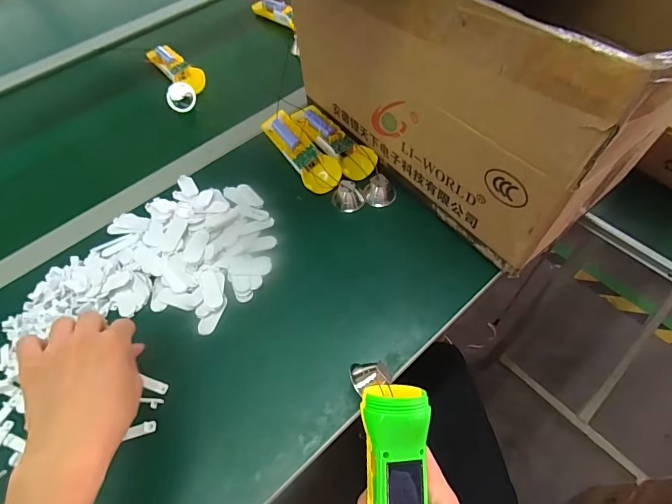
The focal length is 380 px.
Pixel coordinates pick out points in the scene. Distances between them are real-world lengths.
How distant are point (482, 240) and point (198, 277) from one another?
330 millimetres

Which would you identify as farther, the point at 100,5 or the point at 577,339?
the point at 577,339

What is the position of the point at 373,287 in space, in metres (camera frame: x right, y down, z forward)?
(0.045, 0.042, 0.454)

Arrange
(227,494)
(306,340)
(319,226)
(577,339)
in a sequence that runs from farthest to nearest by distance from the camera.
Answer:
1. (577,339)
2. (319,226)
3. (306,340)
4. (227,494)

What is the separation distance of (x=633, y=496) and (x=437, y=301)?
2.264 ft

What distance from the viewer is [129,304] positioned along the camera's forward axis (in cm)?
44.9

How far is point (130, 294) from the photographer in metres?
0.453

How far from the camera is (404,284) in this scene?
0.448m

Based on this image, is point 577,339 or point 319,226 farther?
point 577,339

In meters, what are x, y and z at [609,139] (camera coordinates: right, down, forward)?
(0.193, -0.079, 0.270)

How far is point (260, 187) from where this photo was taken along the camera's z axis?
1.772 ft

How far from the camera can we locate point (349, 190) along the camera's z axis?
491mm

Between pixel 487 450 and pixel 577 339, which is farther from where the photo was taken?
pixel 577 339

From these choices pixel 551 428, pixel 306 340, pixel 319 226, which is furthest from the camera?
pixel 551 428

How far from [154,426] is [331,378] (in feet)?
0.588

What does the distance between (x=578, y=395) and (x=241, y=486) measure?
116.3 cm

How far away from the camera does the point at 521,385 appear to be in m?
1.054

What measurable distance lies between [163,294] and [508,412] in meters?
1.003

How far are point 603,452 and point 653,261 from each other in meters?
0.709

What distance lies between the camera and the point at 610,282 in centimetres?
129.2

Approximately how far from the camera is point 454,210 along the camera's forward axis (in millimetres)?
448

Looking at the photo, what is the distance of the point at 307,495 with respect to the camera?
0.537m

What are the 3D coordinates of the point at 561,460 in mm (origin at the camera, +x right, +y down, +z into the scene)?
(582, 540, 991)
